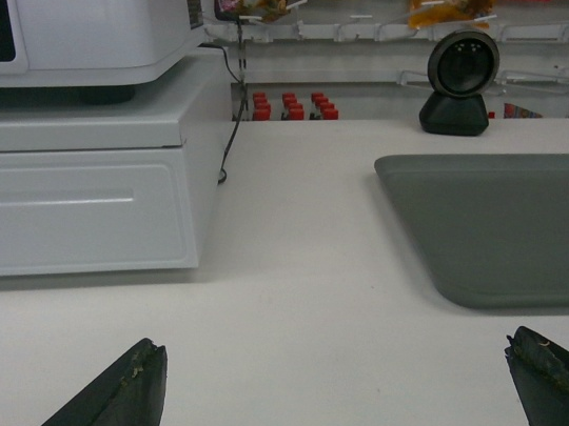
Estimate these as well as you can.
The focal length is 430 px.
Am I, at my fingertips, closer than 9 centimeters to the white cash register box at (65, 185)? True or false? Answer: False
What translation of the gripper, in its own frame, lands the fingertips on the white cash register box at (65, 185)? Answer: 13.8 centimeters left, then 2.0 centimeters down, then 15.4 centimeters forward
